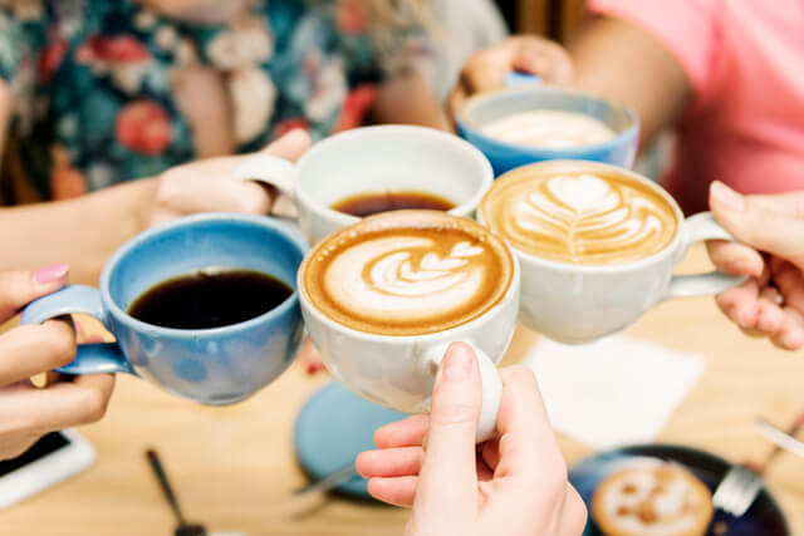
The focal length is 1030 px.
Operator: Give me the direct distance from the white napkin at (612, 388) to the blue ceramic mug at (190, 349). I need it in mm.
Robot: Roughly 306 mm in a straight line.
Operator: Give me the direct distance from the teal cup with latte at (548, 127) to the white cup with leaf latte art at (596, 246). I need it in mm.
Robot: Roughly 153 mm in a straight line.
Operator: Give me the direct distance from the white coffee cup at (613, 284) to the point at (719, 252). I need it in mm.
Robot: Roughly 82 mm in a straight line.
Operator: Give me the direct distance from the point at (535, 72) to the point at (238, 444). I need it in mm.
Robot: Roughly 345 mm in a straight line.
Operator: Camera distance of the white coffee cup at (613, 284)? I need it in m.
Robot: Around 0.517 m.
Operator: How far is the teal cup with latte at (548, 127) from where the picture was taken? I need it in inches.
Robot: The teal cup with latte at (548, 127) sits about 26.3 in away.
